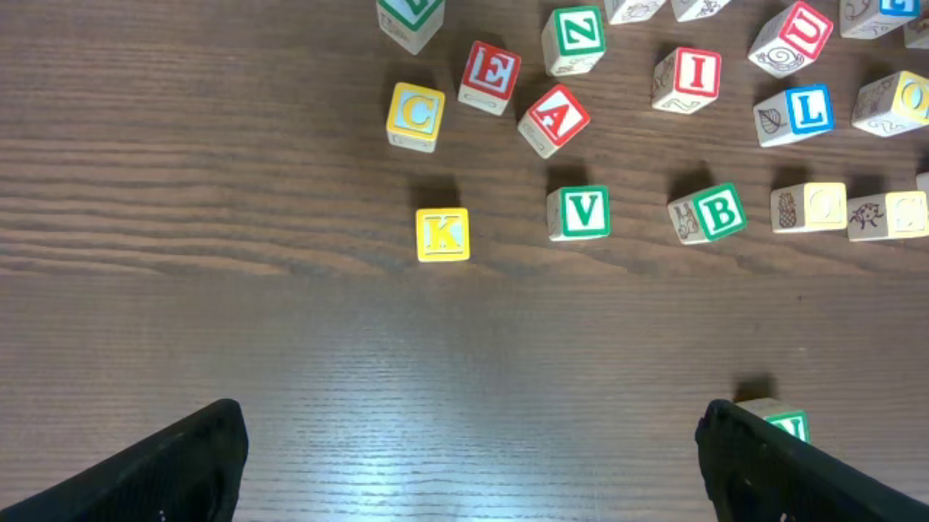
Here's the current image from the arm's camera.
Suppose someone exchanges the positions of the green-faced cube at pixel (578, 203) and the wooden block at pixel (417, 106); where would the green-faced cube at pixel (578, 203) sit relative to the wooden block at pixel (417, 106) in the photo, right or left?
left
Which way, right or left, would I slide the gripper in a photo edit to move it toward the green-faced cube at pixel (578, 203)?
right
